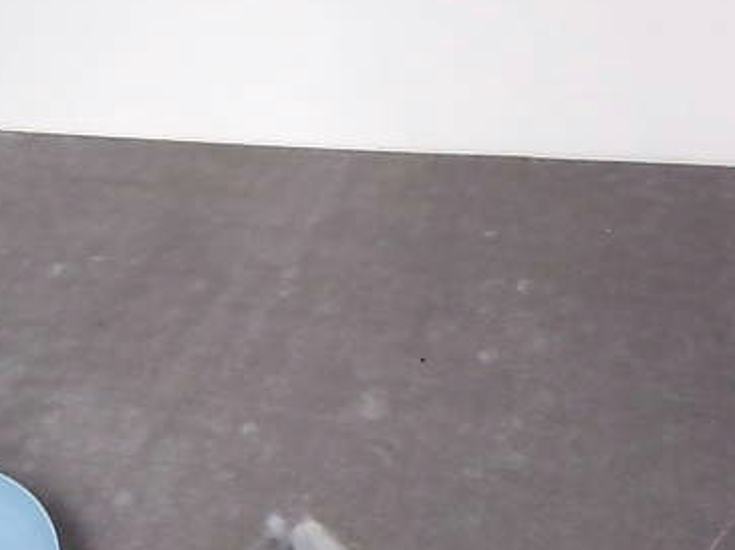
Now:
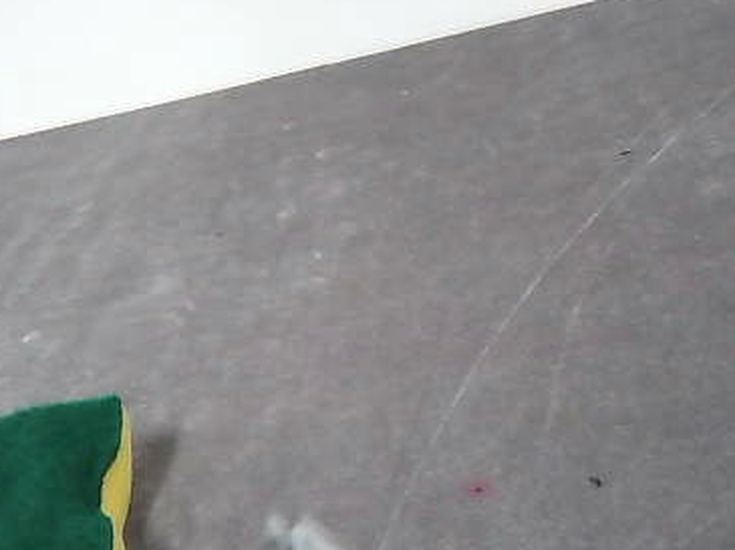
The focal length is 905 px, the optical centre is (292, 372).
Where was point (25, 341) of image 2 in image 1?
[244, 432]
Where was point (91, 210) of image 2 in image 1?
[298, 280]
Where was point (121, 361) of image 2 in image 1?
[336, 491]
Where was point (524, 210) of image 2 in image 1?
[716, 440]
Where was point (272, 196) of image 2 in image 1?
[475, 327]
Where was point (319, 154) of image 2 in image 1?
[520, 285]
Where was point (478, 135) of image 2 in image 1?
[677, 321]
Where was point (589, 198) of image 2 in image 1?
out of view
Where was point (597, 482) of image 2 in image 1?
out of view
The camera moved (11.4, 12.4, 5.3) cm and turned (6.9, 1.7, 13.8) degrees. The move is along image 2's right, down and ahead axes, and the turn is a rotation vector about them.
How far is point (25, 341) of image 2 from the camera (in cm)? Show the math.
Match in image 1: (244, 432)
Lens distortion: small
With the camera's turn undone = (244, 432) rotated by (-6.9, -1.7, -13.8) degrees = (245, 555)
Shift in x = 245 − 25 = 220 px
Pixels from centre = 245 − 292 = -47 px
Depth = (focal length × move right − pixels from centre × move ahead) ÷ shift = (905 × 11.4 − (-47) × 5.3) ÷ 220 = (10317 − (-249.1)) ÷ 220 = 10566.1 ÷ 220 = 48.0 cm
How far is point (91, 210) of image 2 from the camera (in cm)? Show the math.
Match in image 1: (298, 280)
Lens distortion: small
With the camera's turn undone = (298, 280) rotated by (-6.9, -1.7, -13.8) degrees = (262, 393)
Shift in y = 393 − 210 = 183 px
Pixels from centre = 393 − 372 = 21 px
Depth = (focal length × move down − pixels from centre × move ahead) ÷ shift = (905 × 12.4 − 21 × 5.3) ÷ 183 = (11222 − 111.3) ÷ 183 = 11110.7 ÷ 183 = 60.7 cm
